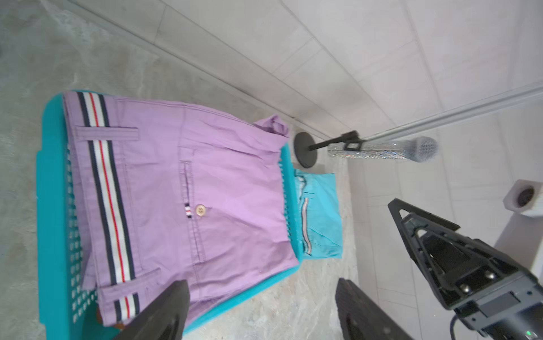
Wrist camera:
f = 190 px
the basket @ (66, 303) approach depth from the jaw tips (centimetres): 3.6
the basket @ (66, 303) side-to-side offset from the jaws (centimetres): left by 17.4
